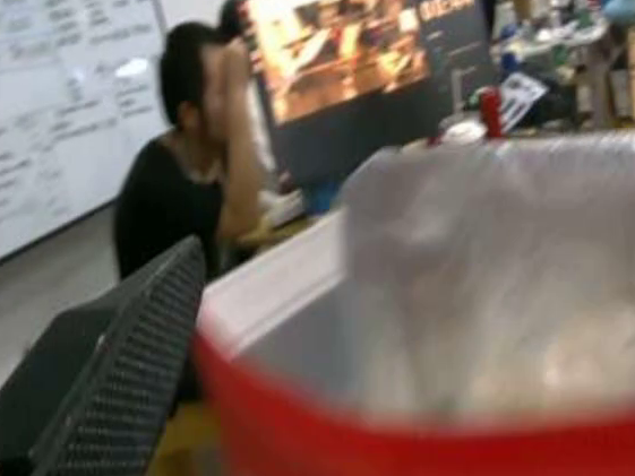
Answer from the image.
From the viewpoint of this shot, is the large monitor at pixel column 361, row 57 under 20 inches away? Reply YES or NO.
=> NO
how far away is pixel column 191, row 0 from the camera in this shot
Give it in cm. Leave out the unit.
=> 304.2
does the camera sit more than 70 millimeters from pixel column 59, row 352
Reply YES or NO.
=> YES
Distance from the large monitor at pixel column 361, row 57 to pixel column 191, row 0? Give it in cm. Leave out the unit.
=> 195.4
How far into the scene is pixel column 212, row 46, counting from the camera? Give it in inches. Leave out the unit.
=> 62.8
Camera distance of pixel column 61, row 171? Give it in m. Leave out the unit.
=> 2.412
